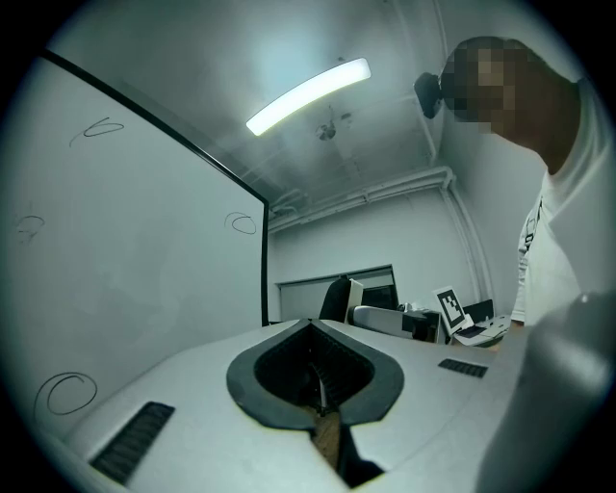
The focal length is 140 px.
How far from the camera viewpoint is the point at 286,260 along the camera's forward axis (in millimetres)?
3079

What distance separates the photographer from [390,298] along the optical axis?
202.2 centimetres

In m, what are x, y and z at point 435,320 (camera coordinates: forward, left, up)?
(0.140, -0.164, -0.096)

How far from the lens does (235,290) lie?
0.940 feet

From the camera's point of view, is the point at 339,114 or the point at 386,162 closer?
the point at 339,114

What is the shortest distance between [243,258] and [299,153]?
2112 millimetres

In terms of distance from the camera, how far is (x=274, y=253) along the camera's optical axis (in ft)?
10.59

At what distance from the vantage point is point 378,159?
1.91 m

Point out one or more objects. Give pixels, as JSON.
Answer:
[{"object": "board", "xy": [125, 250]}]

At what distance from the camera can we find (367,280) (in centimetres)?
224.9

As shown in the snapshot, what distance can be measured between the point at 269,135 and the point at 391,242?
7.775 feet

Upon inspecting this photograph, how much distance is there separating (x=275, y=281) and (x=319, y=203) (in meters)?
1.85

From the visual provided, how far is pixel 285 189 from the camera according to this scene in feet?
8.19

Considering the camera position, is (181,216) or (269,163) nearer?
(181,216)

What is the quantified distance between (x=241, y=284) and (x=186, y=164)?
0.28 m

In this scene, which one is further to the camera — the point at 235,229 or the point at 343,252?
the point at 343,252

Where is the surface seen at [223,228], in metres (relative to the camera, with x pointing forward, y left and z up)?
(0.291, 0.186, 0.039)

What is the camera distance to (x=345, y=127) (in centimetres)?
155.6
